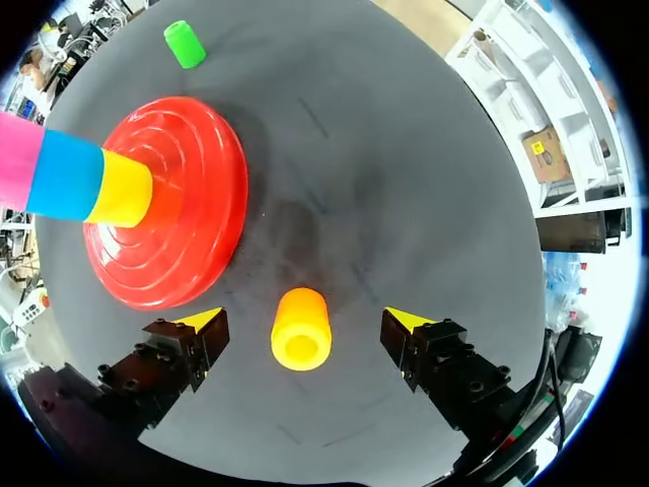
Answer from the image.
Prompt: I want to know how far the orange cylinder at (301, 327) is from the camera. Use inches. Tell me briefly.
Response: 3.4 inches or so.

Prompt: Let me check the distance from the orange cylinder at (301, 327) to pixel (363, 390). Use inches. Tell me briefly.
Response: ~4.3 inches

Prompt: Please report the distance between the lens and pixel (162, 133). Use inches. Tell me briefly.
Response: The camera is 4.6 inches from pixel (162, 133).

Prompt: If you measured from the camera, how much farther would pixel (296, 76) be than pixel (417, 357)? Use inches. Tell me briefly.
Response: By about 2.9 inches.

